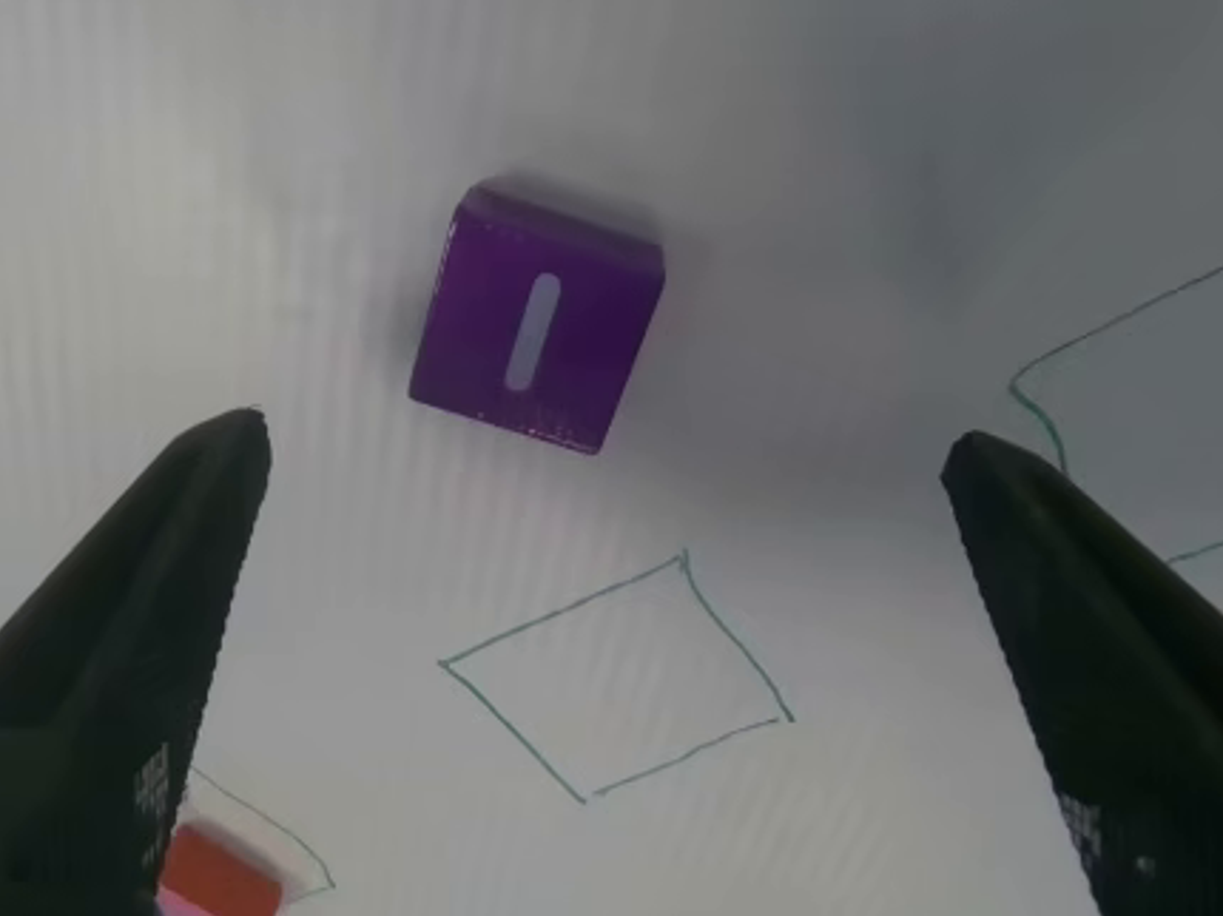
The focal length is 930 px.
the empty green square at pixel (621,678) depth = 178 mm
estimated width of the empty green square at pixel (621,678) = 49 mm
